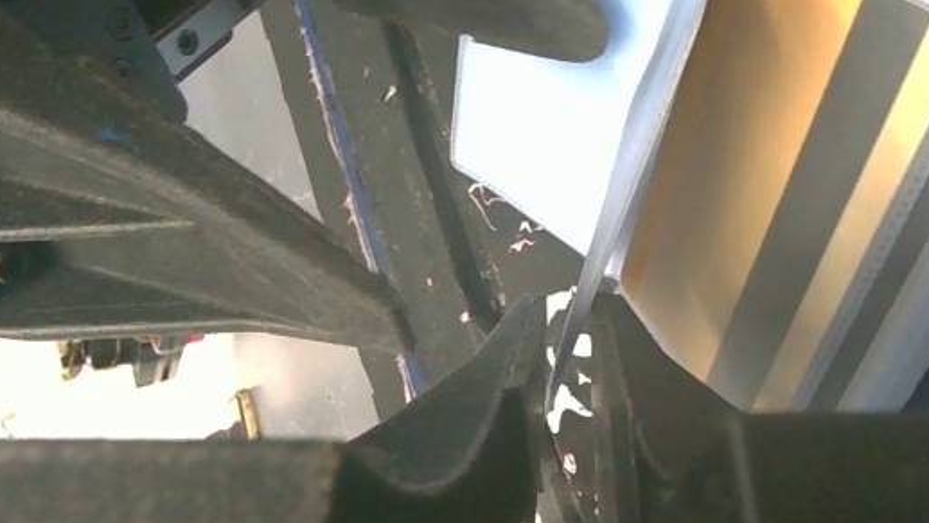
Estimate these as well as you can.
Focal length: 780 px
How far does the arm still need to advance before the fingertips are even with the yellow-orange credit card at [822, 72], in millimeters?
13mm
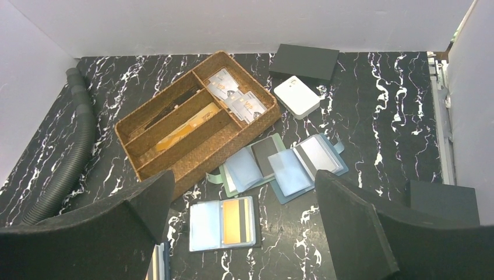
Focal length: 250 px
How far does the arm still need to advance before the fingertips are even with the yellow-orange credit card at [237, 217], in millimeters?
135mm
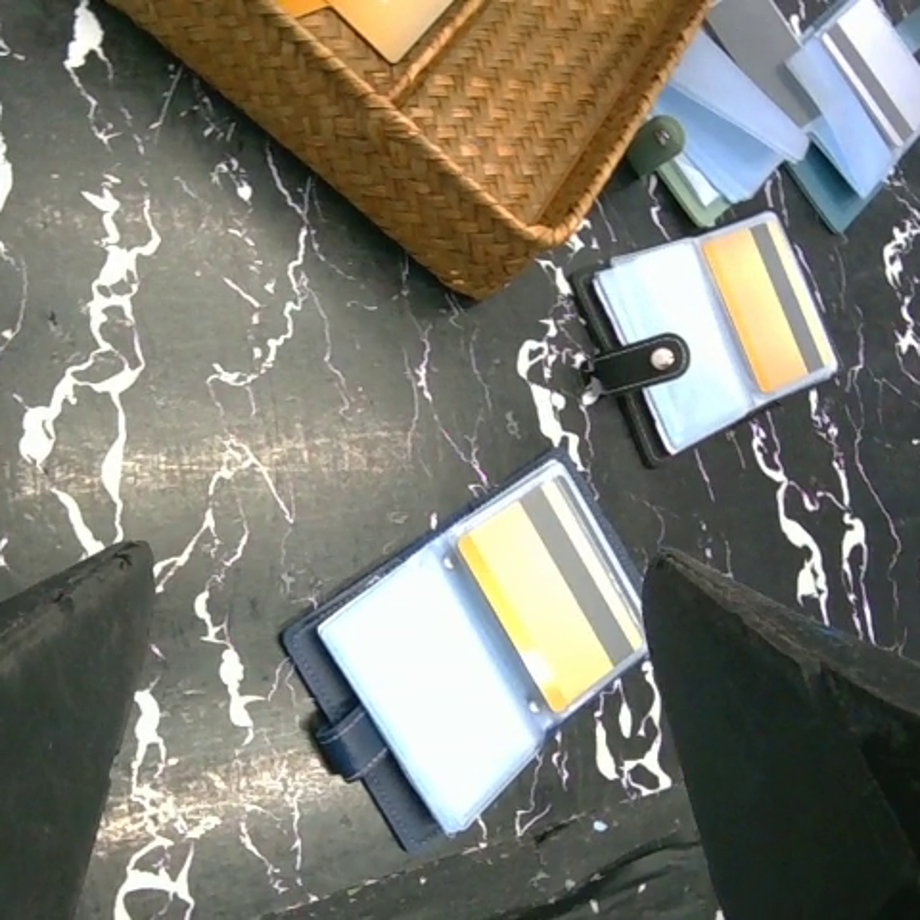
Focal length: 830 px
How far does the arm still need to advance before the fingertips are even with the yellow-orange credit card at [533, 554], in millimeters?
117mm
